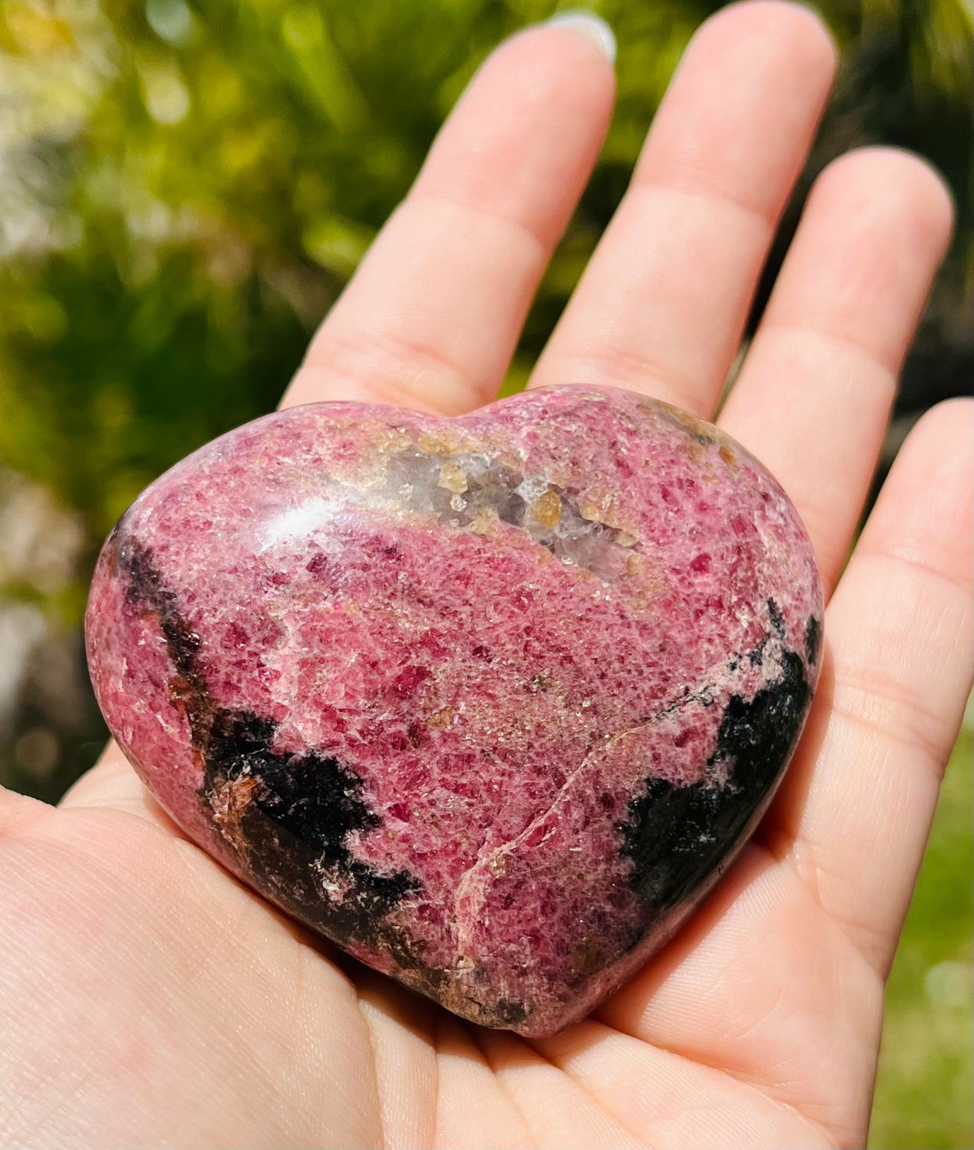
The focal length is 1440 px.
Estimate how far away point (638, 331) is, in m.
0.182
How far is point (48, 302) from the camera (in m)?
0.199
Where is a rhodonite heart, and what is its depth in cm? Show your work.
Position in the image: (467, 681)
Edge pixels: (87, 640), (806, 710)
Apparent size = √((806 − 87)² + (710 − 640)²) = 722 px
Actual size ≈ 7.0 cm
Depth = focal length × actual size ÷ apparent size = 1440 × 7.0 ÷ 722 = 14.0 cm
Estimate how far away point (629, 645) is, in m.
0.140
